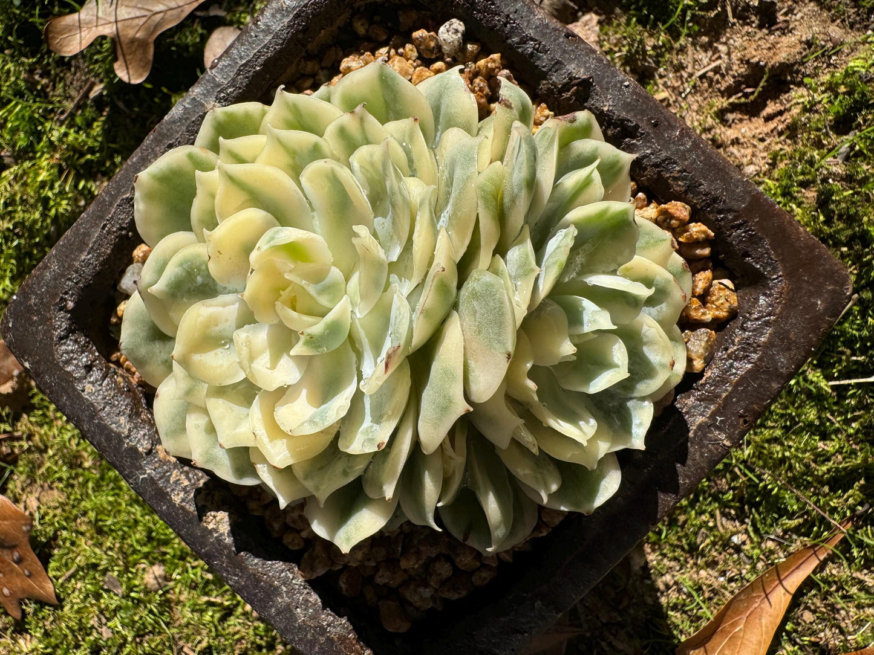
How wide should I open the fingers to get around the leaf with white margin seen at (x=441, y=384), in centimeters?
1
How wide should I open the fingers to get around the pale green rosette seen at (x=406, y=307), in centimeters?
10
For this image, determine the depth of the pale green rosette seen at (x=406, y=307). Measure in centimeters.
20
